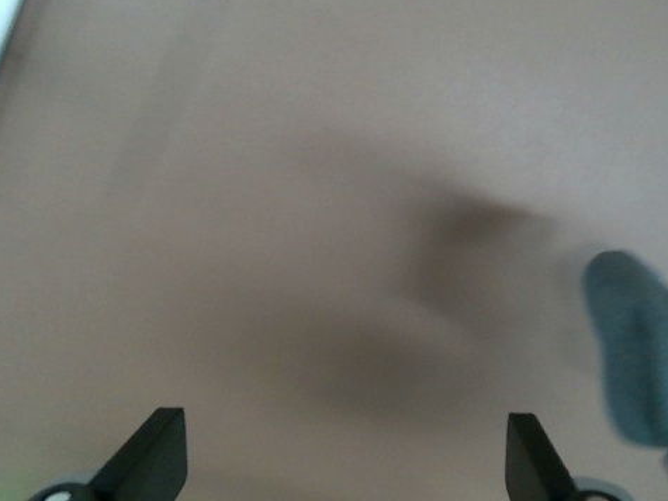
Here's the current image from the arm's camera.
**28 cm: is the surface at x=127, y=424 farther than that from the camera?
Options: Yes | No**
Yes

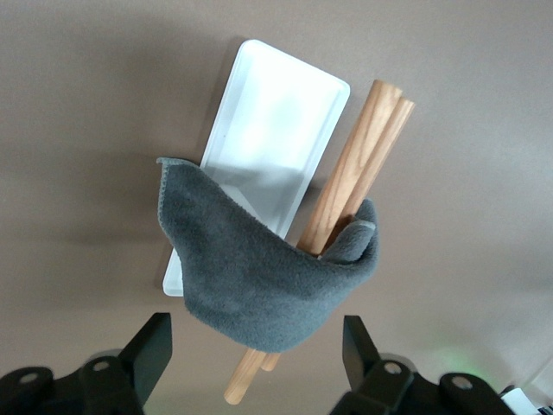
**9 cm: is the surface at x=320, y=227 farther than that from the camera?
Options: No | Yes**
Yes

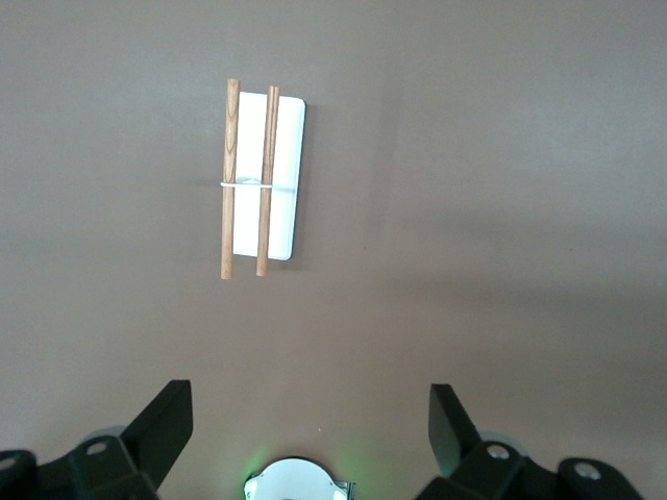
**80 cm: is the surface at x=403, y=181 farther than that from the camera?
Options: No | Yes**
No

